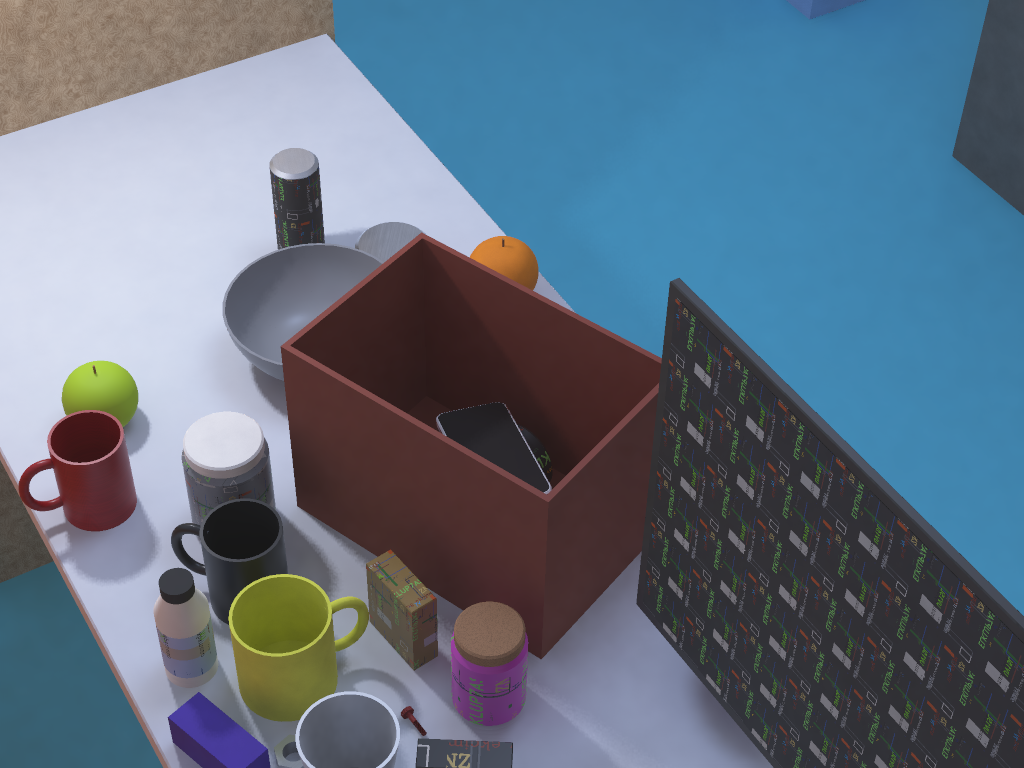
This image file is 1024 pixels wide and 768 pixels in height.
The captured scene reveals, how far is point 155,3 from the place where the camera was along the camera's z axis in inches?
86.30

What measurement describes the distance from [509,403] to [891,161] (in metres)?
1.823

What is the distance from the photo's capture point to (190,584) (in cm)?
156.6

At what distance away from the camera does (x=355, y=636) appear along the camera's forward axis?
1643 millimetres

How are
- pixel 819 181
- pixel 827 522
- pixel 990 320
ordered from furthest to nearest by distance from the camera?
pixel 819 181
pixel 990 320
pixel 827 522

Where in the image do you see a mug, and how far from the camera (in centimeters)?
(234, 539), 170.1 centimeters

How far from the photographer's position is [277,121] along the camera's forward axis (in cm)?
222.6

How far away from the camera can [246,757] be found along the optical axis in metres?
1.543

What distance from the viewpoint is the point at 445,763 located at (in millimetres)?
1500

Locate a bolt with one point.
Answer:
[409, 715]

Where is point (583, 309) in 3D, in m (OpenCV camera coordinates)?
(0.123, -0.128, 3.128)

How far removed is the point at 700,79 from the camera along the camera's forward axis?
3.601 metres

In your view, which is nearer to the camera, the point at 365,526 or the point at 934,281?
the point at 365,526

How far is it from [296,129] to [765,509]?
111.3 centimetres

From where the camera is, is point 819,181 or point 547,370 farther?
point 819,181

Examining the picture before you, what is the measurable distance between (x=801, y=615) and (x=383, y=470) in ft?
1.612

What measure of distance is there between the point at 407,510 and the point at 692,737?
1.073ft

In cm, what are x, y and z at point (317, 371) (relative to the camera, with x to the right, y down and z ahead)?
(-17.3, -1.1, 162.1)

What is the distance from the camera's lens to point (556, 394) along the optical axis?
5.751 ft
